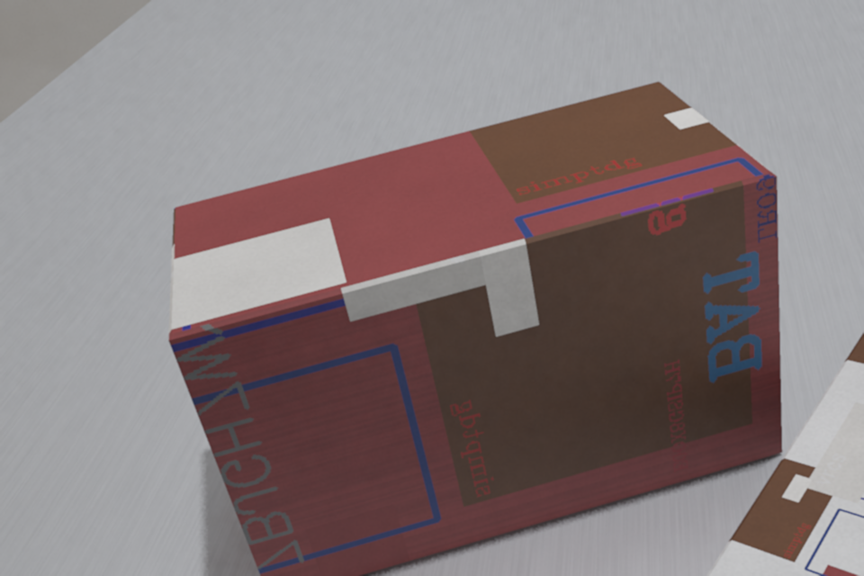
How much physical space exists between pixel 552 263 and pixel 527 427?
0.041m

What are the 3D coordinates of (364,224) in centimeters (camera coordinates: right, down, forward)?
(-1.5, -1.4, 22.5)

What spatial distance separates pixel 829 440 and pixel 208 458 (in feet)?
0.535

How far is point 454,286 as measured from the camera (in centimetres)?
20.8

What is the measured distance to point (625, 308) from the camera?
218 mm

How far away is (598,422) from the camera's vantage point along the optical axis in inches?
9.13

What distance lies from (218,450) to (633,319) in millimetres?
91

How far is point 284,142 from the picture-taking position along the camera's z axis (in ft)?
1.569

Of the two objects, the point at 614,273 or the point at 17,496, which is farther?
the point at 17,496

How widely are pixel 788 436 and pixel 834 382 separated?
2.6 cm

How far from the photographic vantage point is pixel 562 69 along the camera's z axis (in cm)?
49.0

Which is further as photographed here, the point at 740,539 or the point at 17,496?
the point at 17,496

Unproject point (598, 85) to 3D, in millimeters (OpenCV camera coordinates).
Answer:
(74, -91, 465)

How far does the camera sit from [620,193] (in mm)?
215

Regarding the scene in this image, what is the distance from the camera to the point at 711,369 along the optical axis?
0.231m

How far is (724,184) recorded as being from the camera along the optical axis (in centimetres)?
20.9

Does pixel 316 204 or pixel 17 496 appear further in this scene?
pixel 17 496
